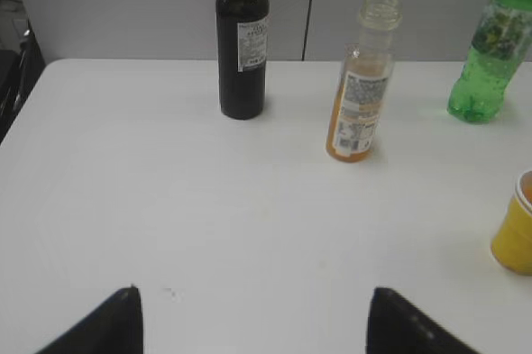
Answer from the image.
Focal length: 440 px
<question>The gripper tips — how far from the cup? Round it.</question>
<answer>Around 14 in</answer>
